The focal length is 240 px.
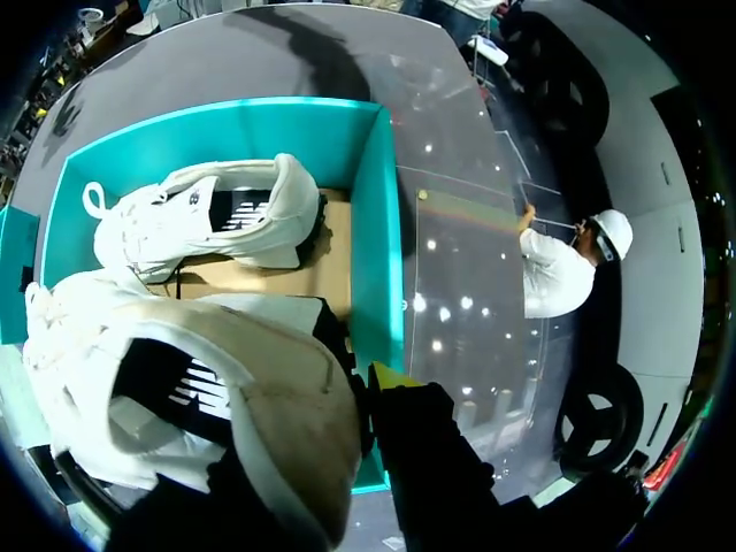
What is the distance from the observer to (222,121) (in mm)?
147

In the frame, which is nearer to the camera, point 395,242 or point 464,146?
point 395,242

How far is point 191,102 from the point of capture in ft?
0.84

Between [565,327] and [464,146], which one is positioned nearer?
[464,146]

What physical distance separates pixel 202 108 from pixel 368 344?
0.793 ft

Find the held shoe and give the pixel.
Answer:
[217, 390]

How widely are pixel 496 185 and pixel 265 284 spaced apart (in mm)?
382

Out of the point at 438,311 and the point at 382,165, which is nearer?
the point at 382,165

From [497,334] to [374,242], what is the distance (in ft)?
0.87

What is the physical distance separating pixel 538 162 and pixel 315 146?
2103 millimetres

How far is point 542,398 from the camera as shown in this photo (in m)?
1.28

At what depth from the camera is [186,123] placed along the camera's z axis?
0.14 meters

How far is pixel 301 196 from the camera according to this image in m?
0.17

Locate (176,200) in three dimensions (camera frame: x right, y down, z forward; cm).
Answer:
(-16.0, -6.5, 16.1)

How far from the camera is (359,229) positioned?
23.6 cm

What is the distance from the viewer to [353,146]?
202mm

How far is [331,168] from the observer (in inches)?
9.35

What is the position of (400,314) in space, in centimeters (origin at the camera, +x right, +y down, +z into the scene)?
(2.5, 2.4, 14.7)
